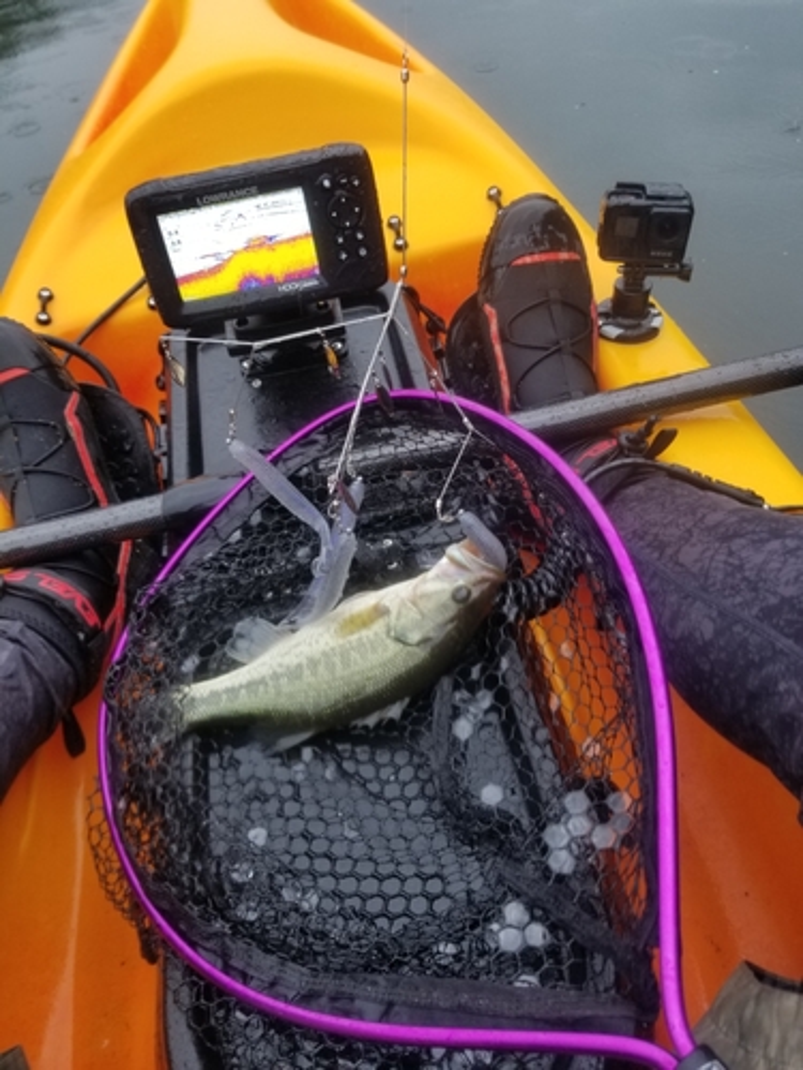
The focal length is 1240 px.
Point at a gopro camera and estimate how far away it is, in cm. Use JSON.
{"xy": [641, 253], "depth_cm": 109.6}
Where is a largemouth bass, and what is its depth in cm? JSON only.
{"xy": [362, 647], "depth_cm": 73.5}
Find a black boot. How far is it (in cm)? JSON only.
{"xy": [527, 313], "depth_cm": 111.6}
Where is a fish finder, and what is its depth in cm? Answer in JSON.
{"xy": [260, 236], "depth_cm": 92.4}
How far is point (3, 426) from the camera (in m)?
1.083
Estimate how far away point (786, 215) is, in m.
1.527
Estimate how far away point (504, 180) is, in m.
1.336
